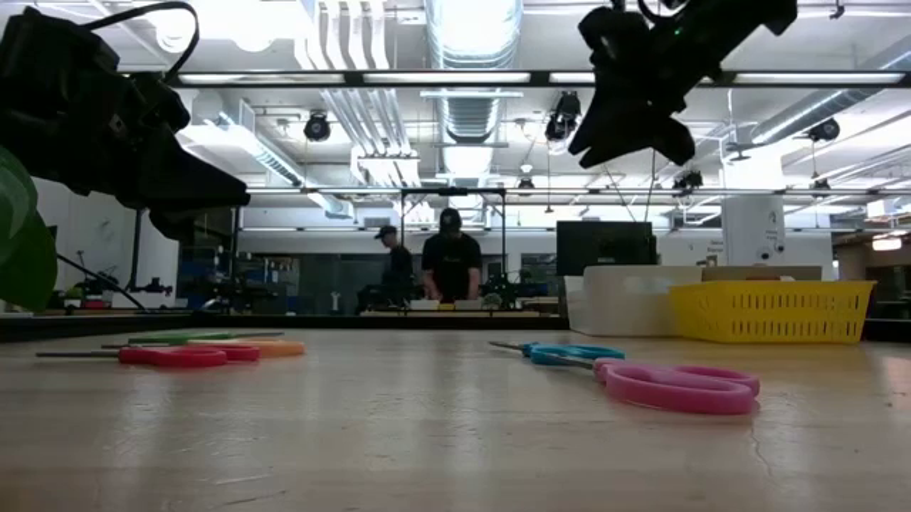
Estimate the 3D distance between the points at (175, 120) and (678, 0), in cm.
49.2
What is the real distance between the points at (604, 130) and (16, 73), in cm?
49.5
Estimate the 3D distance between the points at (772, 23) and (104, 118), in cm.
54.9
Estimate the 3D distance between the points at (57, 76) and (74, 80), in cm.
1.2
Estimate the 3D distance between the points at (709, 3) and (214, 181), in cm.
45.2
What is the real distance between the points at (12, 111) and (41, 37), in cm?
6.6
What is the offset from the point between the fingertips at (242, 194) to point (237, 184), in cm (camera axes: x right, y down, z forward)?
0.1, -0.7, -1.2
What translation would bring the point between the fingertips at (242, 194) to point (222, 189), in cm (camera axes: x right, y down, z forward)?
-0.9, -0.1, -1.8
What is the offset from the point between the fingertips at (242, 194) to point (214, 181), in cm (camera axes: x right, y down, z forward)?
-1.5, -0.8, -2.0
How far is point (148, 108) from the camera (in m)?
0.404
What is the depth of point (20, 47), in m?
0.377
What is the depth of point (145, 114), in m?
0.405
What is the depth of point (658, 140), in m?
0.447
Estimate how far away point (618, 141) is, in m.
0.457
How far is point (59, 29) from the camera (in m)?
0.385
